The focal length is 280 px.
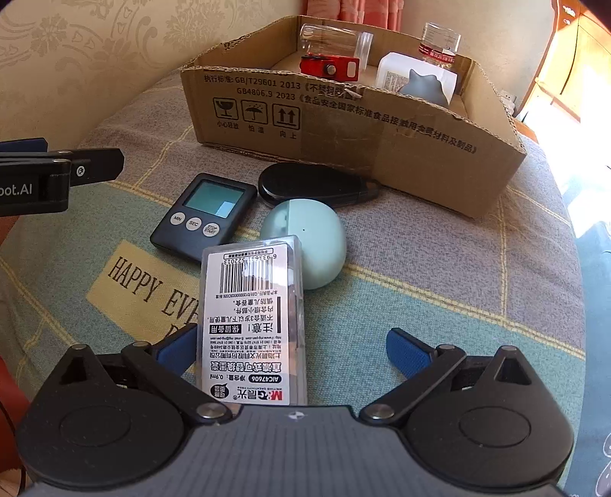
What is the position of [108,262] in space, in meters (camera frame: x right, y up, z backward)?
(-0.133, 0.000, -0.171)

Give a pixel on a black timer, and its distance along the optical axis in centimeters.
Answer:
(206, 213), 18.1 centimeters

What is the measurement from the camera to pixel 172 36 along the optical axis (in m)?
0.296

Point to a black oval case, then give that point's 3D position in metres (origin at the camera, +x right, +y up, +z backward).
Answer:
[309, 183], at (0.010, 0.054, -0.190)

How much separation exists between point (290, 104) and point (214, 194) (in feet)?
0.266

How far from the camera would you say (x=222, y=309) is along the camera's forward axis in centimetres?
12.7

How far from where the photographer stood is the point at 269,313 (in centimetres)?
12.3

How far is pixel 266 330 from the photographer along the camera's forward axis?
0.388 feet

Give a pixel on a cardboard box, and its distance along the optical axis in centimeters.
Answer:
[382, 129], 16.1 centimeters

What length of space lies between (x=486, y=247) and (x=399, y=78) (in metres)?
0.190

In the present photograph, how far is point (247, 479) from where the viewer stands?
0.123 ft

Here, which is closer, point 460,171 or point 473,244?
point 460,171

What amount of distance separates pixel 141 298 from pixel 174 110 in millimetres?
209

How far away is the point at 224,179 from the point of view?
19.7 centimetres

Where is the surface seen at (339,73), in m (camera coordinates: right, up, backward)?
(0.045, 0.194, -0.243)

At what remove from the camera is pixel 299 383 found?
110mm

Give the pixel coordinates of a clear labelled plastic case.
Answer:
(251, 321)

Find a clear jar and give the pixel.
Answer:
(332, 36)

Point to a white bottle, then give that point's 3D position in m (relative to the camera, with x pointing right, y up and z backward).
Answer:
(397, 72), at (0.105, 0.195, -0.232)

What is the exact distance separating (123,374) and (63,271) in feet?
0.506

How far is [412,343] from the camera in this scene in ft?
0.350

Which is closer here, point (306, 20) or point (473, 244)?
point (473, 244)

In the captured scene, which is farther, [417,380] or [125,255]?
[125,255]
